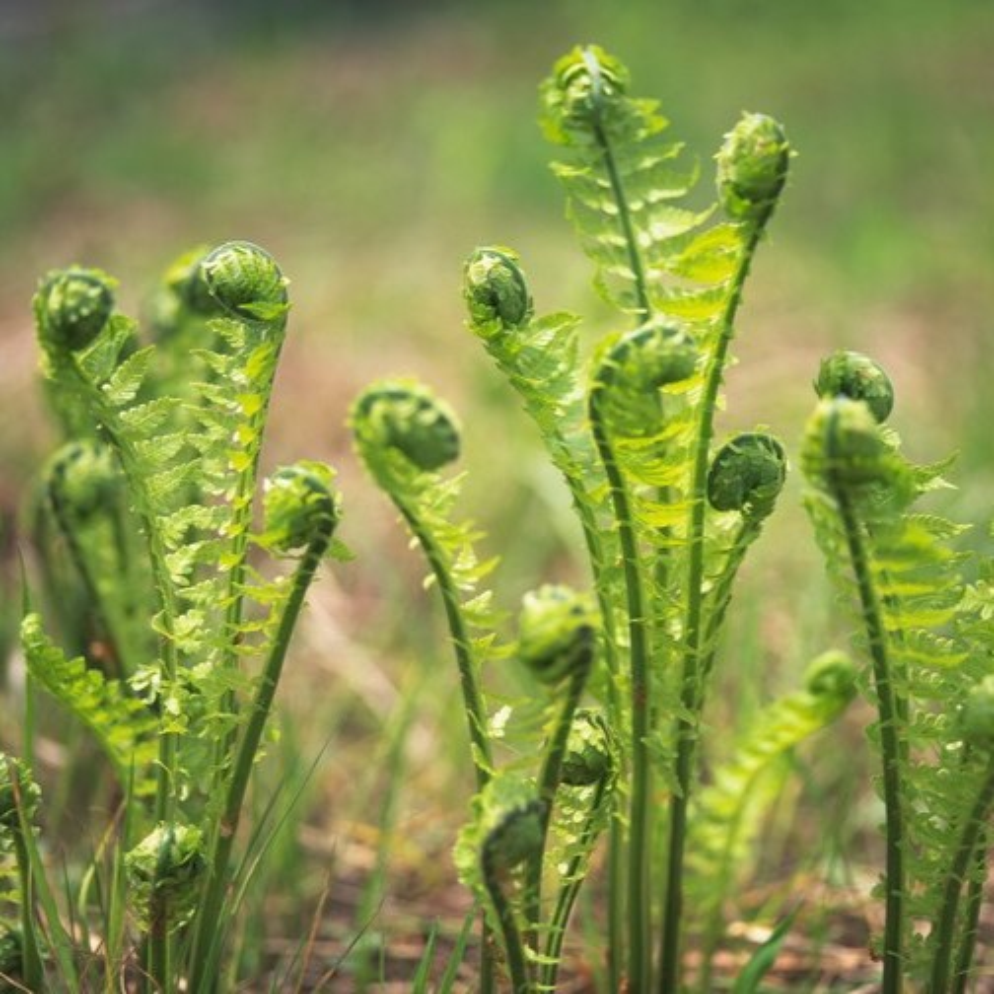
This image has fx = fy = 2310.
**Question:** Could you tell me how long the fern stem at x=466, y=691 is in the real world in inches? Number only.
**Answer:** 7.2

**Question:** What would you say the width of the fern fiddlehead coil at x=752, y=168 is in inches? Number only.
**Answer:** 1.0

**Question:** The green stalk at x=884, y=734 — how long is it in inches? Number only.
**Answer:** 8.4

